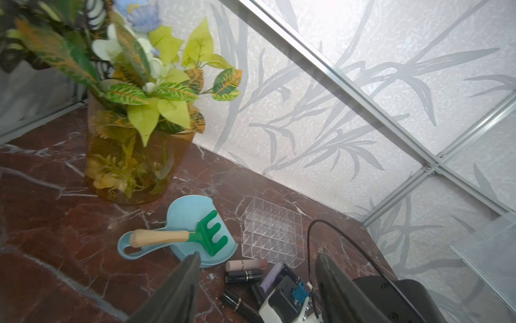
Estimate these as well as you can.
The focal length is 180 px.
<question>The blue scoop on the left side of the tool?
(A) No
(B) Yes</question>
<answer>(B) Yes</answer>
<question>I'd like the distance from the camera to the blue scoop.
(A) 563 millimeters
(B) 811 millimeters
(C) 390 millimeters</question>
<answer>(C) 390 millimeters</answer>
